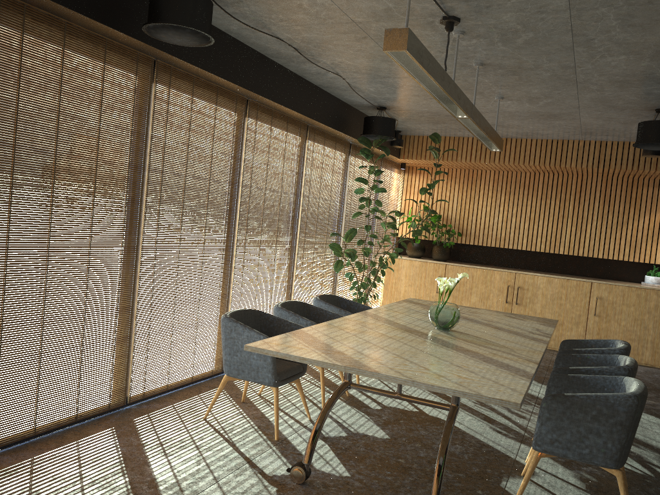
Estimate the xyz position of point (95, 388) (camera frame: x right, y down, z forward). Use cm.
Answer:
(-194, 116, 471)

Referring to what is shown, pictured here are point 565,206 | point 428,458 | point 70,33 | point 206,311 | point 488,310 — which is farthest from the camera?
point 565,206

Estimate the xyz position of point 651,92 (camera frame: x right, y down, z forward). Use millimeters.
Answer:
(3366, -1624, 5988)

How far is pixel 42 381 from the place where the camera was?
4235 millimetres

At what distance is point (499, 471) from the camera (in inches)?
177

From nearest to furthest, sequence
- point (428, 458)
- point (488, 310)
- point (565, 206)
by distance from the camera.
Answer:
point (428, 458) < point (488, 310) < point (565, 206)

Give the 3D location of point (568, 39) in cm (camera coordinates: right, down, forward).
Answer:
(195, -170, 468)

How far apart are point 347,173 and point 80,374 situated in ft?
17.6

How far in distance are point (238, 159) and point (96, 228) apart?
2038mm

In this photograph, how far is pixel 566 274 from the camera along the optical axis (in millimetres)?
10336

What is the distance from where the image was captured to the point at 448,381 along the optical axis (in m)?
3.47

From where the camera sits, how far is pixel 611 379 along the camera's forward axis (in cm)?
416

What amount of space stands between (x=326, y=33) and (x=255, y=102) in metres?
1.54

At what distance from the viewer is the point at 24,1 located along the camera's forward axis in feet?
12.3

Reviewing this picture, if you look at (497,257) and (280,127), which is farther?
(497,257)

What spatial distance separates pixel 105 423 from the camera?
4.69 metres

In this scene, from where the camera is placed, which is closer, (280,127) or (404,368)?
(404,368)

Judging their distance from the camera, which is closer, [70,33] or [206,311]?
[70,33]

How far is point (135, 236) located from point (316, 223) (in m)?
3.52

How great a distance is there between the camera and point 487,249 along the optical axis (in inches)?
434

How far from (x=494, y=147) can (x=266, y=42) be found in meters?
2.95

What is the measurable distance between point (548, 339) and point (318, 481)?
2.59 meters

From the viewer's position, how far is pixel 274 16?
15.8 ft
